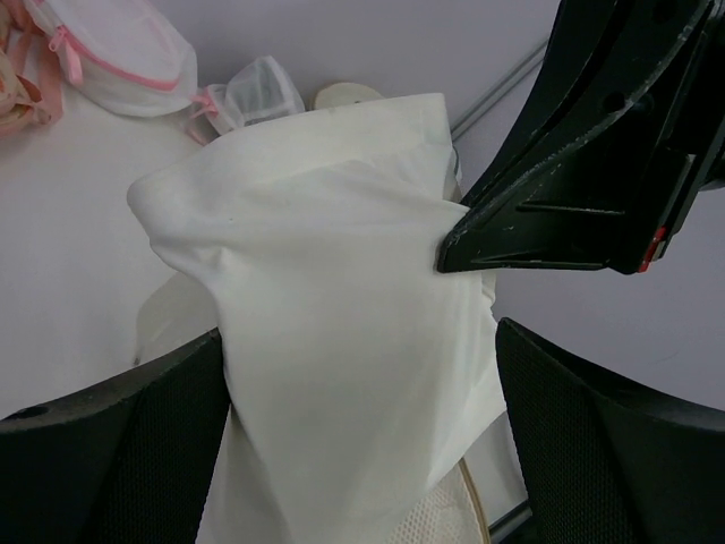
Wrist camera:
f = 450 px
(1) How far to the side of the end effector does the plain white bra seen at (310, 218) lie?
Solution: Left 1.6 centimetres.
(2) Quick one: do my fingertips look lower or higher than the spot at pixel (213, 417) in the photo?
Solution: Higher.
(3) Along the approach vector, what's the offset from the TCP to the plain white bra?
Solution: Approx. 2.0 centimetres.
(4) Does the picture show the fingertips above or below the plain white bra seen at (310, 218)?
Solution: Below.
